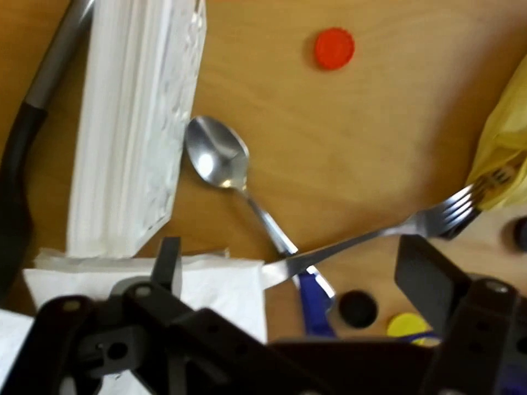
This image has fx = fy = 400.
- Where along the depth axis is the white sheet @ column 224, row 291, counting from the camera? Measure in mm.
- 260 millimetres
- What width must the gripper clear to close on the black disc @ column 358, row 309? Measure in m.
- 0.032 metres
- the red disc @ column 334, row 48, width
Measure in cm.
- 3.3 centimetres
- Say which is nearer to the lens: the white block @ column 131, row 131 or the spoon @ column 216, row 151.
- the white block
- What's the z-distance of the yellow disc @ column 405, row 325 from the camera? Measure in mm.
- 340 millimetres
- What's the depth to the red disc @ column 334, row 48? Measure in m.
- 0.328 metres
